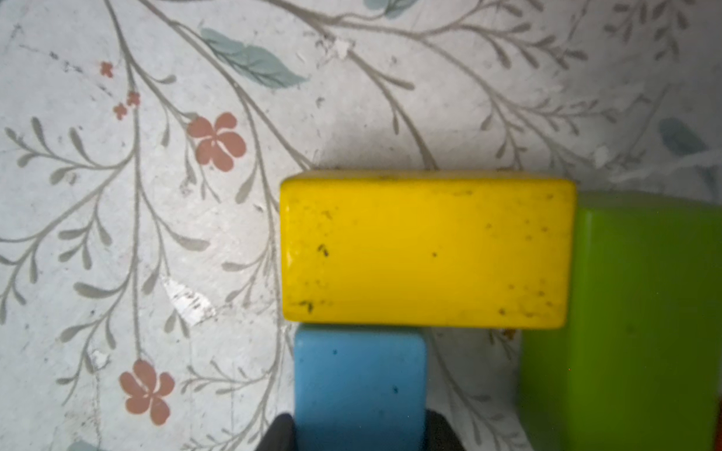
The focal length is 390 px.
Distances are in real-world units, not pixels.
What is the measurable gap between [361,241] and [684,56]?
9.1 cm

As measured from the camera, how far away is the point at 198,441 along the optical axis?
0.398ft

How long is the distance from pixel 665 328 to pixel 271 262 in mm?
91

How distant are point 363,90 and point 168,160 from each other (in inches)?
2.20

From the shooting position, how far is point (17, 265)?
0.377 feet

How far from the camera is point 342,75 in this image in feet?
0.329

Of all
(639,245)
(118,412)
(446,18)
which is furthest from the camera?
(118,412)

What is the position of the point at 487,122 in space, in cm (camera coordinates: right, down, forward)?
(3.2, -2.5, 10.0)

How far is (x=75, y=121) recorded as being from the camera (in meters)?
0.107

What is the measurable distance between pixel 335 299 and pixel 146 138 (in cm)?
6.9

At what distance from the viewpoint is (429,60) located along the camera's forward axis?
0.098 metres

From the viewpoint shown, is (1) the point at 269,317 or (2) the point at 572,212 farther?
(1) the point at 269,317

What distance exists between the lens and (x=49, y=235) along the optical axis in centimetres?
11.3

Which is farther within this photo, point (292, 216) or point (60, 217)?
point (60, 217)

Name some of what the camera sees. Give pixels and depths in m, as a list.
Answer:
- yellow block (425, 250): 0.078 m
- green block (632, 356): 0.078 m
- blue block (359, 380): 0.084 m

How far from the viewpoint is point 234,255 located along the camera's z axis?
11.0 centimetres

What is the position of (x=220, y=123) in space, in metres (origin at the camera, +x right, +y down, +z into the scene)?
(-0.037, -0.026, 0.104)

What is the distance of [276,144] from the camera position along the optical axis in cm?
10.4
